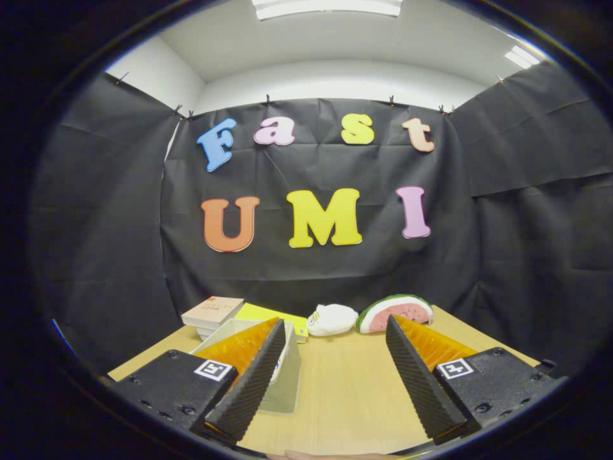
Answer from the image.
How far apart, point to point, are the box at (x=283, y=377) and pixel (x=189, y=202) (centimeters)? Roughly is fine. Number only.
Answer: 101
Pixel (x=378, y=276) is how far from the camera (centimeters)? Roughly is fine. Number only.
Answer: 94
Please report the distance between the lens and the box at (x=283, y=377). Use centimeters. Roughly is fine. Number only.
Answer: 29
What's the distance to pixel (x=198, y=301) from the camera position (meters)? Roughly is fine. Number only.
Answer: 0.96
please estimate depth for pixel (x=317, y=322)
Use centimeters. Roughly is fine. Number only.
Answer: 64
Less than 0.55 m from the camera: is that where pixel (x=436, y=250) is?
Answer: No
